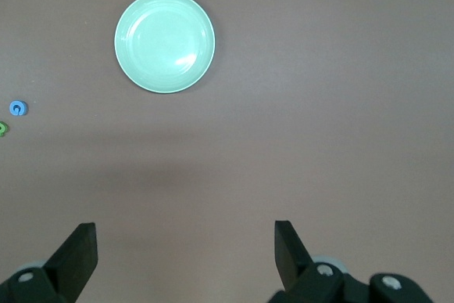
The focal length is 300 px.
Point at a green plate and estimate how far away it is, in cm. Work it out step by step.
Location: (165, 33)
Edges: (129, 6), (200, 78)
Apparent size = sqrt((200 - 129)^2 + (78 - 6)^2) = 101 px
Actual size: about 19.8 cm
Depth = focal length * actual size / apparent size = 300 * 19.8 / 101 = 58.8 cm
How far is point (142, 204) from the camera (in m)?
0.65
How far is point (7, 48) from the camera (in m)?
0.62
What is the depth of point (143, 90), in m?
0.63
